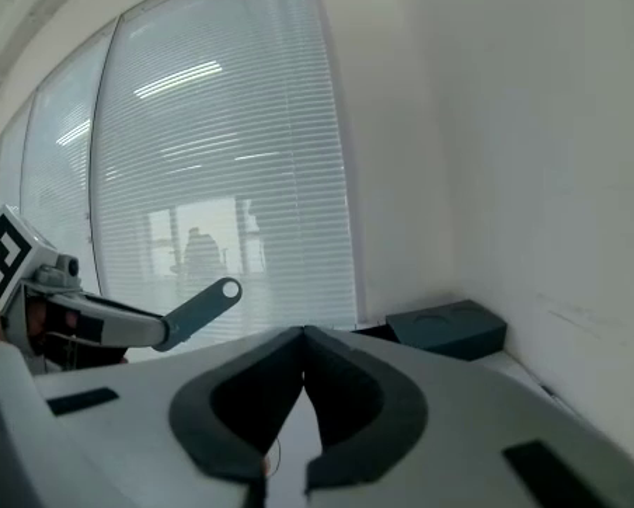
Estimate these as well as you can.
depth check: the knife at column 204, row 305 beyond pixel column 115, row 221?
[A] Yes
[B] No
B
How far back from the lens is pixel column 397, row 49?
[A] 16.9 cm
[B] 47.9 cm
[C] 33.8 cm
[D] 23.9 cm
B
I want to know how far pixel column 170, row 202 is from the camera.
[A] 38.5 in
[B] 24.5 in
B
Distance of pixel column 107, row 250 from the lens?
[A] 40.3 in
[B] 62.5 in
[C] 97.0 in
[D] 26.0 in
D
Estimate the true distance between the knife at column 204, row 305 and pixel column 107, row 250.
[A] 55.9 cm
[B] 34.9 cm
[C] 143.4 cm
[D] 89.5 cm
D
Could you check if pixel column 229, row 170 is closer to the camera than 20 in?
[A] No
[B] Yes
A
